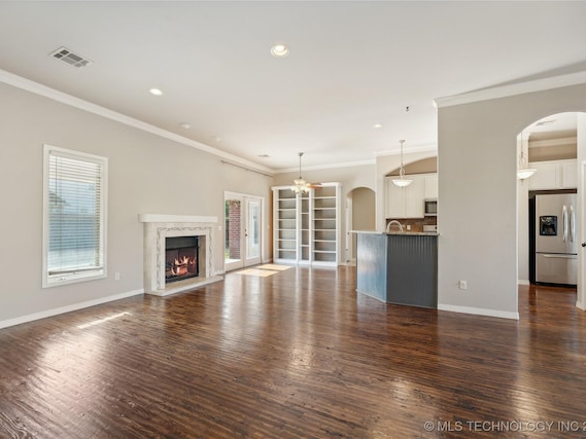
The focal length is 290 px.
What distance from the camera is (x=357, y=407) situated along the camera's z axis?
6.66 ft

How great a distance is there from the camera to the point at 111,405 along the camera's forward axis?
2.01 metres

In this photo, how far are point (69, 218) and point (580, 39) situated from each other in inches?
261

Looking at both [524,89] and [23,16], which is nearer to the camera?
[23,16]

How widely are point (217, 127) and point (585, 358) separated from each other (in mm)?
5909

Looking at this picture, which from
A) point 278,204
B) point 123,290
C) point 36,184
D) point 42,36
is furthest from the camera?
point 278,204

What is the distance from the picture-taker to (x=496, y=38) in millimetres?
2945

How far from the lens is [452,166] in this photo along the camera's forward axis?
14.1 feet

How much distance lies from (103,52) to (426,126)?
532cm

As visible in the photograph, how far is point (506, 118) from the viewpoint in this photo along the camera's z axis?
403 cm

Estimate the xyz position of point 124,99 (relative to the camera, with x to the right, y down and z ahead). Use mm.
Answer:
(-2548, -1815, 4231)

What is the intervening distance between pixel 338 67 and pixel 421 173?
5.32 m

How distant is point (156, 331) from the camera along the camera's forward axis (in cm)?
340

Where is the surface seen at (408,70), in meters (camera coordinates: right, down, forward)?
(1.40, -1.82, 3.55)

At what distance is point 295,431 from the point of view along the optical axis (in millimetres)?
1792

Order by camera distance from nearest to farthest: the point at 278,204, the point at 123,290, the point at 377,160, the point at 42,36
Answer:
the point at 42,36 → the point at 123,290 → the point at 377,160 → the point at 278,204

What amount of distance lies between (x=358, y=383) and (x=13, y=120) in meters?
5.00

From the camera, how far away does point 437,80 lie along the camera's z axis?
3.83 m

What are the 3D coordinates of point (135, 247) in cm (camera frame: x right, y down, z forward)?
(-290, 51, 516)

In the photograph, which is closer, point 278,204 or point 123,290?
point 123,290

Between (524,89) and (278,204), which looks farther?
(278,204)

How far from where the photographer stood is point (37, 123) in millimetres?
3784

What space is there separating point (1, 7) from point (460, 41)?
14.0 ft
